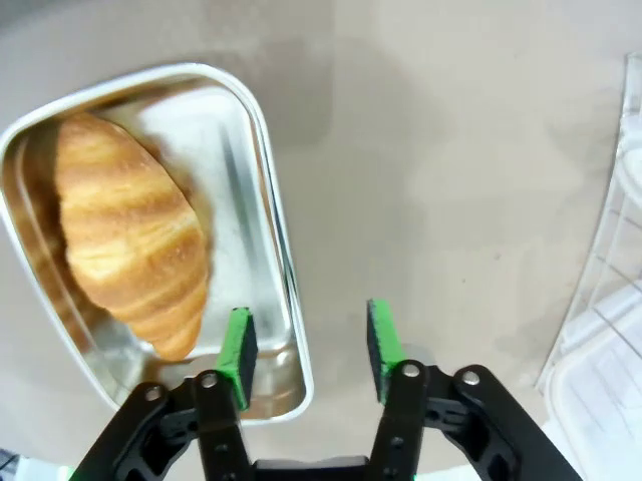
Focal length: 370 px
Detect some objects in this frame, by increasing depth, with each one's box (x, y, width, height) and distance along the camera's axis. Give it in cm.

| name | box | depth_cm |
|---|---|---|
| croissant | [55, 113, 154, 248] | 14.7 |
| metal tray | [0, 63, 313, 361] | 16.8 |
| white wire rack | [538, 54, 104, 426] | 21.3 |

